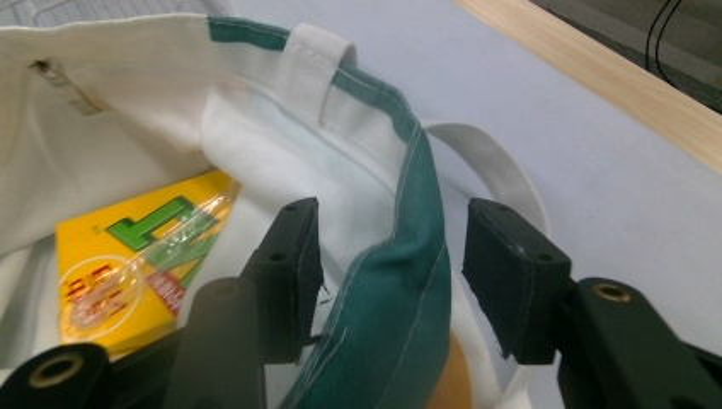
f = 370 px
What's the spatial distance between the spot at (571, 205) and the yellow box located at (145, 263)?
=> approx 21.2cm
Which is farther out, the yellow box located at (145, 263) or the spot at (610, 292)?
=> Looks like the yellow box located at (145, 263).
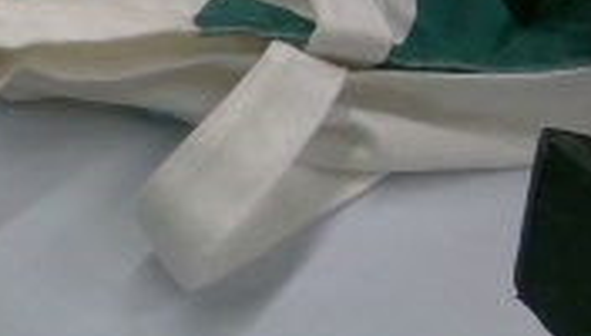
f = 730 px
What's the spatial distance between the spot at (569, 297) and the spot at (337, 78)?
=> approx 12.6cm
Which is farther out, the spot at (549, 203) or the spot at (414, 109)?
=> Looks like the spot at (414, 109).
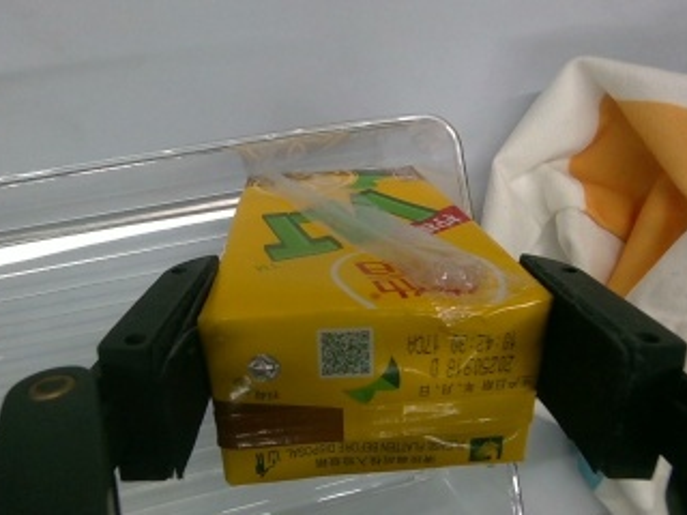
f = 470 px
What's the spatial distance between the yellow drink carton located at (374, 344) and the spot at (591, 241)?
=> approx 17.5cm
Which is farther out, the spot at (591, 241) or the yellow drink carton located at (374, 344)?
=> Looks like the spot at (591, 241).
